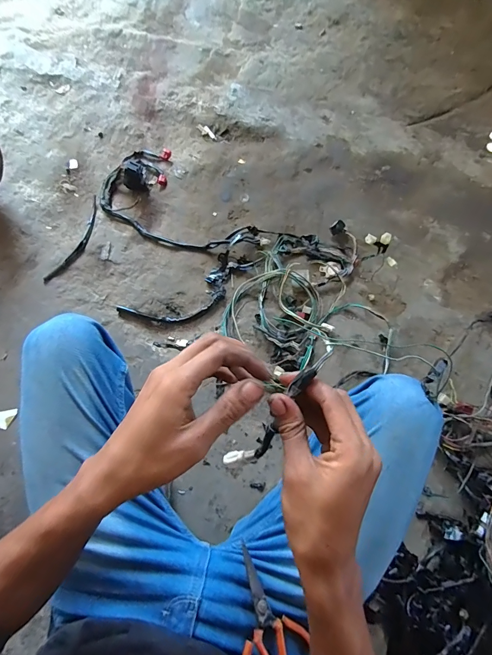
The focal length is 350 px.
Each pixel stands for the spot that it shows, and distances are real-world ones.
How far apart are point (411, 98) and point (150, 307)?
0.997m

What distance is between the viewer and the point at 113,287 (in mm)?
880

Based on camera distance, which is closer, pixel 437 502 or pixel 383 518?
pixel 383 518

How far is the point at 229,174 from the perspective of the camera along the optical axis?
1.001 metres

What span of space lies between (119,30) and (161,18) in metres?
0.156

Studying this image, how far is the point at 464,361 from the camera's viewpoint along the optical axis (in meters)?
0.801

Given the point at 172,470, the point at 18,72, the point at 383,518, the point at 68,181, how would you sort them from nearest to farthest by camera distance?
the point at 172,470 < the point at 383,518 < the point at 68,181 < the point at 18,72

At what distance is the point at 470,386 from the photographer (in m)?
0.776

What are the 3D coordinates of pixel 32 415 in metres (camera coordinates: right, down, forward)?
(-0.271, 0.111, 0.440)

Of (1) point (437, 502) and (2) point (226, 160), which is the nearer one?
(1) point (437, 502)

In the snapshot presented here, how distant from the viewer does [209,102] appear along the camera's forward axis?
3.510ft

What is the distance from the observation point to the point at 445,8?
1.158m

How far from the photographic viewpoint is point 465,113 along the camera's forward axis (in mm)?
1031

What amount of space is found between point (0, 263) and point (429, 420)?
1.015 meters

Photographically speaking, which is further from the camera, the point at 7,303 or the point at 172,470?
the point at 7,303

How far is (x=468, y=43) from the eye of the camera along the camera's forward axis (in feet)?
3.653

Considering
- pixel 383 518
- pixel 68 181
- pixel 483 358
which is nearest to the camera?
pixel 383 518

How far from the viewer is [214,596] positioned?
418mm

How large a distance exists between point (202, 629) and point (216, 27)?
1609mm

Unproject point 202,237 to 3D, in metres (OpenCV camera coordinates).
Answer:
(-0.116, -0.241, 0.932)

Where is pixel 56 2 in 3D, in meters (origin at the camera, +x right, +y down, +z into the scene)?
(-0.688, -1.184, 1.263)

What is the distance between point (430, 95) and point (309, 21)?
490 millimetres

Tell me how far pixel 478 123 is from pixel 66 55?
4.330 feet
